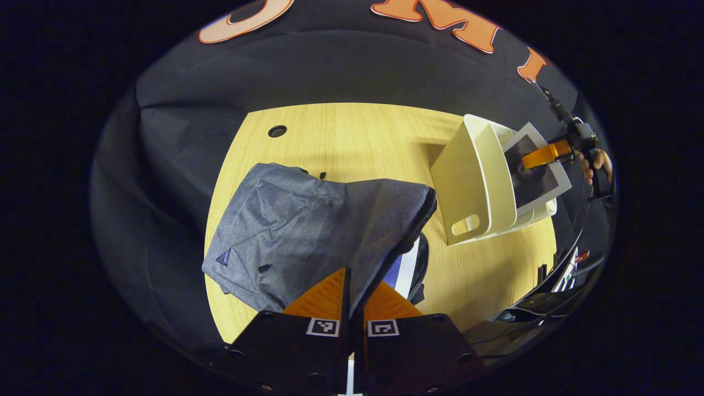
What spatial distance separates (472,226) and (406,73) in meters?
0.51

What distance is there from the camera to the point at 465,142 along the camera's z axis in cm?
27.1

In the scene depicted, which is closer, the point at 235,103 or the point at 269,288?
the point at 269,288

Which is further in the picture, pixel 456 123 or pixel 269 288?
pixel 456 123

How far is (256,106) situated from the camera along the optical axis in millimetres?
464

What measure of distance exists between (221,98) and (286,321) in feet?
2.22

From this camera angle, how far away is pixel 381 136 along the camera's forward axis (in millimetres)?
456

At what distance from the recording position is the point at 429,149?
0.45 metres

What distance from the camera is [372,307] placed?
86 millimetres

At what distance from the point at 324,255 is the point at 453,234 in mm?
265

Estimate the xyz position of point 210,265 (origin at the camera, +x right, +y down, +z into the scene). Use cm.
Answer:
(-27.4, 14.1, 23.9)

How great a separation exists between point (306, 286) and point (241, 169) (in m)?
0.35

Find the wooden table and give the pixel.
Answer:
[341,132]

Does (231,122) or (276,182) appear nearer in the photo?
(276,182)

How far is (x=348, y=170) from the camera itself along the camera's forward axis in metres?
0.40

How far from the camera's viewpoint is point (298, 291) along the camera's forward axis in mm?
247

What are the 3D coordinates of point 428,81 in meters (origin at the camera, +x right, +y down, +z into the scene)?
(0.243, -0.428, 0.390)

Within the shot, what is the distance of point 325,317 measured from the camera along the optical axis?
74mm
